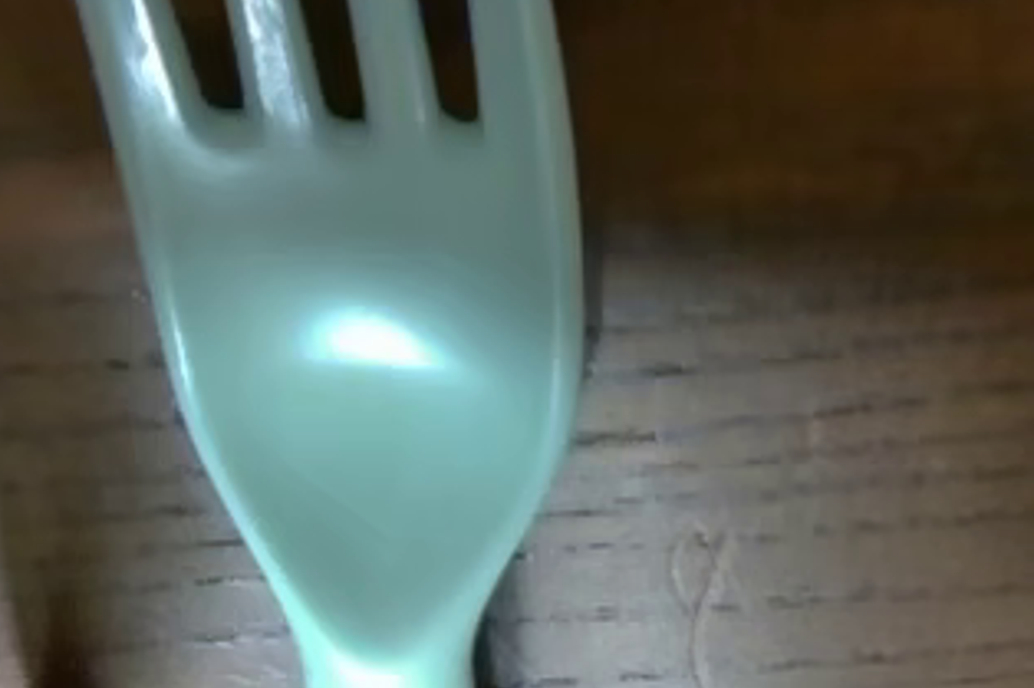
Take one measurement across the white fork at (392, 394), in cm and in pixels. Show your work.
True size ~ 2.6 cm
Opposite edges: (197, 445), (583, 346)
Size in pixels = sqrt((583 - 197)**2 + (445 - 346)**2) = 398 px
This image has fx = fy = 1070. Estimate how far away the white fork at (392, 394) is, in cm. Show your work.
Depth = focal length * true size / size in pixels = 1070 * 2.6 / 398 = 7.0 cm
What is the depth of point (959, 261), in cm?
6.5
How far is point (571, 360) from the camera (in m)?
0.067
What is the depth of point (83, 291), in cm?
6.9
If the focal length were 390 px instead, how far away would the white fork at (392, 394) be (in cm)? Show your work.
Depth = focal length * true size / size in pixels = 390 * 2.6 / 398 = 2.5 cm
